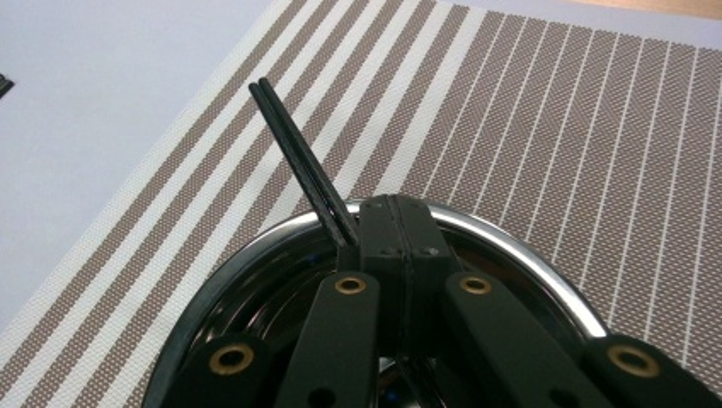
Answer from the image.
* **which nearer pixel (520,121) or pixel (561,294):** Pixel (561,294)
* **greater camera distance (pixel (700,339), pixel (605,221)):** Pixel (605,221)
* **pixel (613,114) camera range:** 18.8 cm
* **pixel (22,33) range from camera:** 30.3 cm
